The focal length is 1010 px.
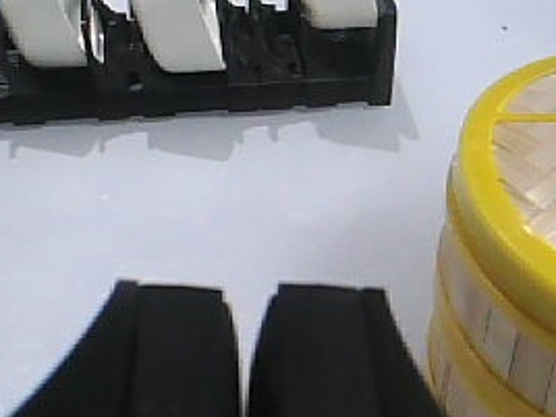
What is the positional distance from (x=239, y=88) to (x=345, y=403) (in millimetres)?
640

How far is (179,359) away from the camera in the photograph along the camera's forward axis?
3.83 inches

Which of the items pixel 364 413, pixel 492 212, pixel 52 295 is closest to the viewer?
pixel 364 413

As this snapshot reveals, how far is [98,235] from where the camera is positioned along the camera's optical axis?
0.637 m

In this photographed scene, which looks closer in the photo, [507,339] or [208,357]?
[208,357]

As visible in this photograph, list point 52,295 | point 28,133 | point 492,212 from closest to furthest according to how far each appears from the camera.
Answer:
point 492,212 → point 52,295 → point 28,133

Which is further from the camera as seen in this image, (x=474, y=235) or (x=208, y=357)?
(x=474, y=235)

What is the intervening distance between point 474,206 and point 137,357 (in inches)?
13.98

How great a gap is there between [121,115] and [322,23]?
0.158 m

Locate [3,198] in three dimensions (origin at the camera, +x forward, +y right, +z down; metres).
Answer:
(0.663, -0.180, -0.007)

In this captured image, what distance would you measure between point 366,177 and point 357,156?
0.076 ft

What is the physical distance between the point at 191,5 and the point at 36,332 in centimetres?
24.0

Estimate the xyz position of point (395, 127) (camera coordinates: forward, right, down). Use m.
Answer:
(0.724, 0.083, -0.058)

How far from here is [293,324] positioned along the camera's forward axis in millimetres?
104

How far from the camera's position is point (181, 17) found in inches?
26.66

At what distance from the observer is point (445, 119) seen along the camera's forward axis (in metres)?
0.731

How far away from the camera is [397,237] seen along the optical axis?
637mm

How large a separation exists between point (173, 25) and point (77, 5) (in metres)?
0.091

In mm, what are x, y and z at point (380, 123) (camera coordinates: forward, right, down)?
(726, 73, -61)

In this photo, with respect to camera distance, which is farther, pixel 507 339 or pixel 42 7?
pixel 42 7

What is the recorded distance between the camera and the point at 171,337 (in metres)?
0.101

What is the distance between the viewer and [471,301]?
456mm

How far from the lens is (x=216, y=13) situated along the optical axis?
0.763m
